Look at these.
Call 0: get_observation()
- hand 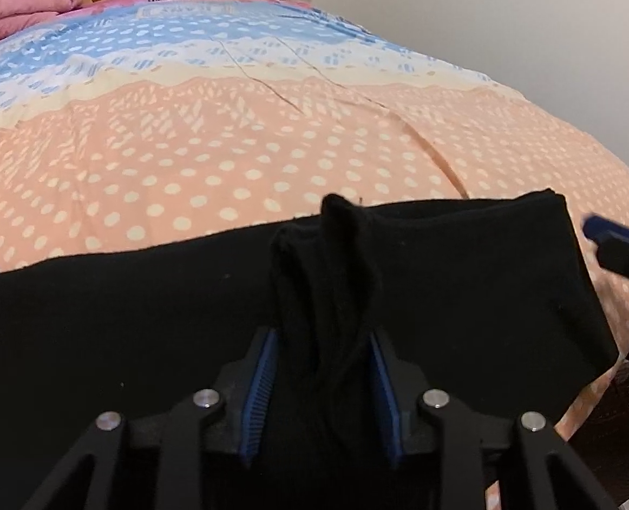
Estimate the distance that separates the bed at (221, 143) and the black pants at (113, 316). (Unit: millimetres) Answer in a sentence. The segment joining the bed at (221, 143) and the black pants at (113, 316) has a length of 150 mm.
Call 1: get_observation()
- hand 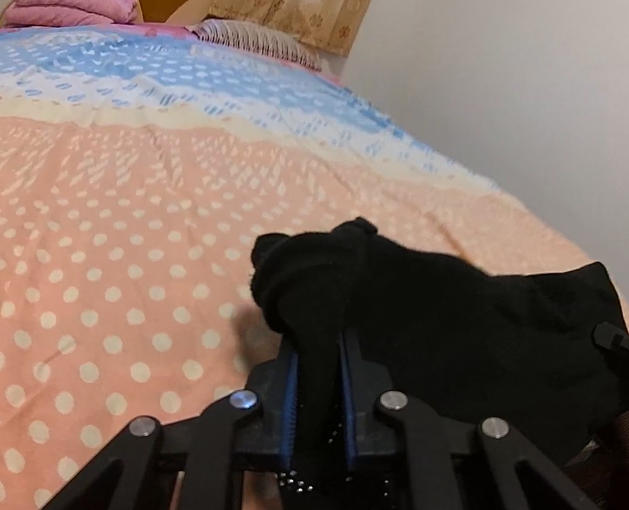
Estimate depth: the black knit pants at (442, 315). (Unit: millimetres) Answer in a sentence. The black knit pants at (442, 315) have a depth from the camera of 165 mm.
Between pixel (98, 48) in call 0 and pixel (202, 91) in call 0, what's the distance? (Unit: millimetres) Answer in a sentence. Measured point to point, pixel (98, 48) in call 0 and pixel (202, 91) in call 0 are 348 mm apart.
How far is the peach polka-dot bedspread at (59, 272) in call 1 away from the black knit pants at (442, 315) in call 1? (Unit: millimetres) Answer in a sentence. The estimated distance from the black knit pants at (442, 315) in call 1 to the peach polka-dot bedspread at (59, 272) in call 1 is 222 mm.
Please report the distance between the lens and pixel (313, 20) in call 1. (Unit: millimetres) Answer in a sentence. Along the camera's viewing axis, pixel (313, 20) in call 1 is 1494 mm out.
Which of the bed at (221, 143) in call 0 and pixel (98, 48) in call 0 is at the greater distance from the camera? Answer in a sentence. Between the bed at (221, 143) in call 0 and pixel (98, 48) in call 0, the more distant from the lens is pixel (98, 48) in call 0.
